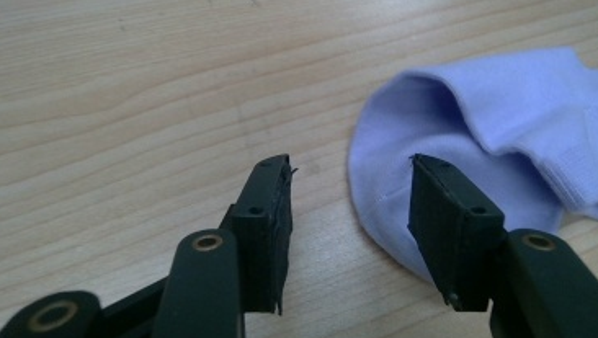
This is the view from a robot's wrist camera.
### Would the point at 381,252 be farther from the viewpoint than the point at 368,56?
nope

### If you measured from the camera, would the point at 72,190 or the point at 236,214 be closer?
the point at 236,214

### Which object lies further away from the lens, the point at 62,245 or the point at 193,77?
the point at 193,77

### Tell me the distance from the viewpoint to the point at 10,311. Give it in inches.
4.6 inches

